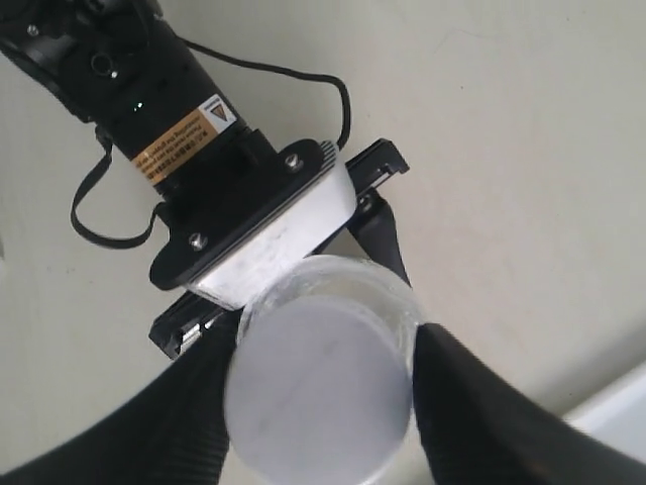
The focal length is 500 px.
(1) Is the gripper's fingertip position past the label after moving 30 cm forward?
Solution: yes
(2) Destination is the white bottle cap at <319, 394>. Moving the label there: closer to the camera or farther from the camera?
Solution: closer
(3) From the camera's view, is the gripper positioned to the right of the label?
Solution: yes
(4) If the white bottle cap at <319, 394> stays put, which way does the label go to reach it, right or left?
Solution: right
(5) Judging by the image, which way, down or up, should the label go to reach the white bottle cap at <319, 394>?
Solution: down
